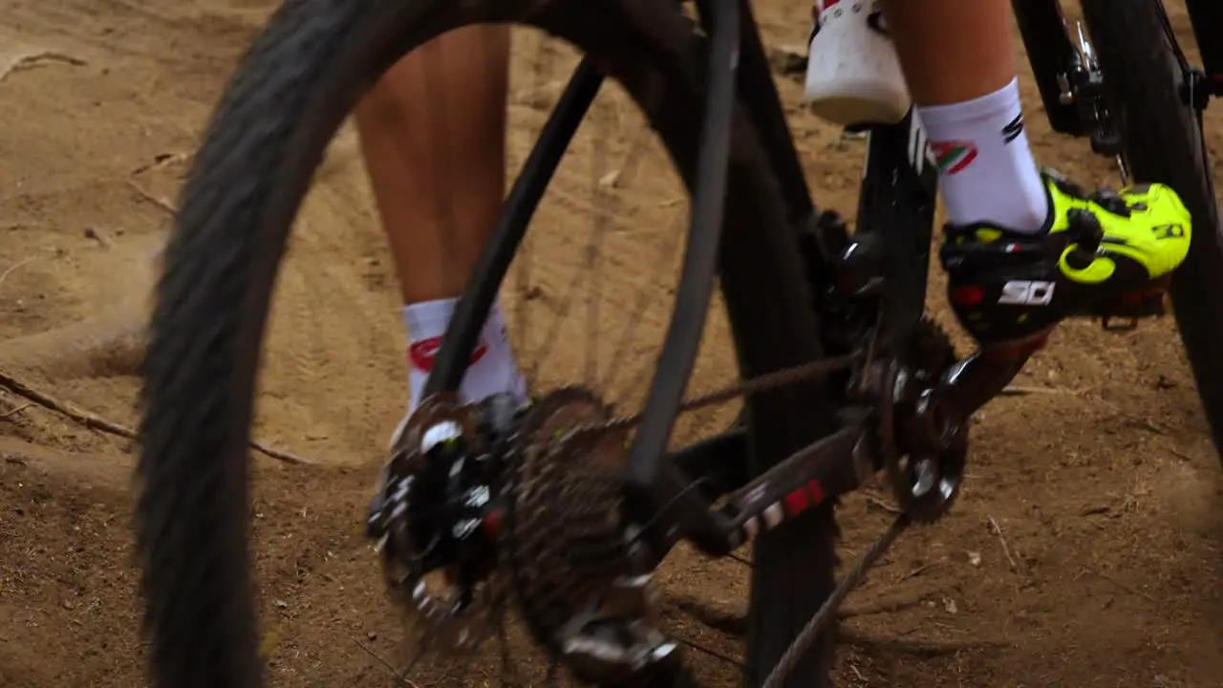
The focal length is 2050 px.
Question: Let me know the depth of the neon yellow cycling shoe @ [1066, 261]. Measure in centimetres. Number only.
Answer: 202.1

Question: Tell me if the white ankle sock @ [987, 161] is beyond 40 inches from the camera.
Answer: Yes

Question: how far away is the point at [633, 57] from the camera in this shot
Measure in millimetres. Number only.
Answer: 1703

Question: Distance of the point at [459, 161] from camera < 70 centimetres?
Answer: No

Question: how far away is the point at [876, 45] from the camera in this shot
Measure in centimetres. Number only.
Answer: 201.8

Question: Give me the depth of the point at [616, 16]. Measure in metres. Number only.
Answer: 1.661

